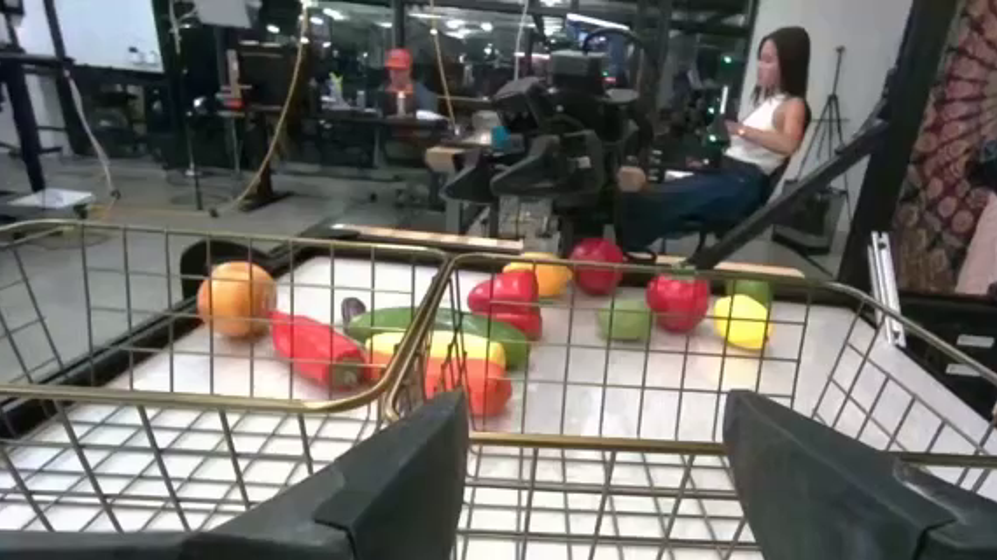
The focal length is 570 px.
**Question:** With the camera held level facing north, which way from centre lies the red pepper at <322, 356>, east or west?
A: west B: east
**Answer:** A

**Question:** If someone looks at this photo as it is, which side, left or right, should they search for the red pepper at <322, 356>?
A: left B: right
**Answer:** A

